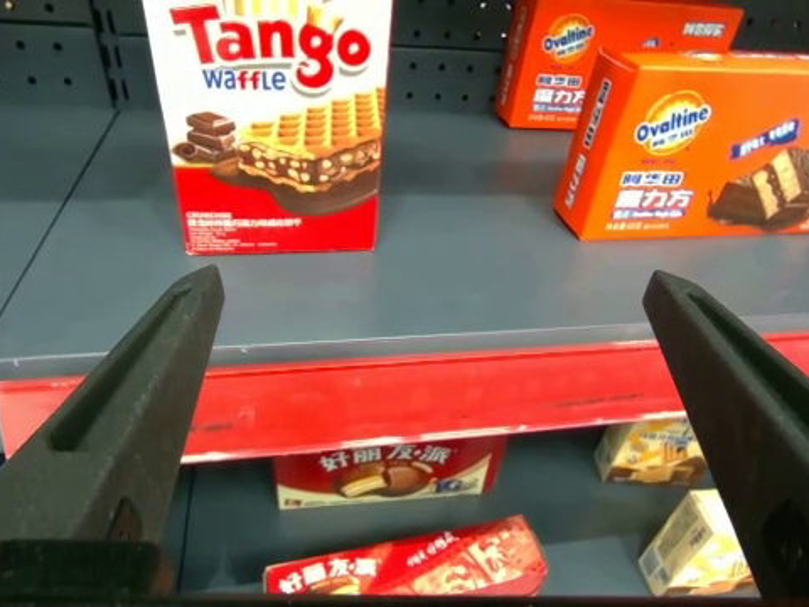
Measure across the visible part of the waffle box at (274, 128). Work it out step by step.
Actual size ≈ 10.6 cm
Edges: (166, 128), (385, 128)
Apparent size = 385 - 166 = 219 px
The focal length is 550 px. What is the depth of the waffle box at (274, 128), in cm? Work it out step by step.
Distance from the camera = focal length × actual size / apparent size = 550 × 10.6 / 219 = 26.6 cm
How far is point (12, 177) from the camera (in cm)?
34.3
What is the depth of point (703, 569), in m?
0.58
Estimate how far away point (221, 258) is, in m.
0.29
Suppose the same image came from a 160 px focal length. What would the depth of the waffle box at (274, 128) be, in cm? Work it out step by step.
Distance from the camera = focal length × actual size / apparent size = 160 × 10.6 / 219 = 7.7 cm
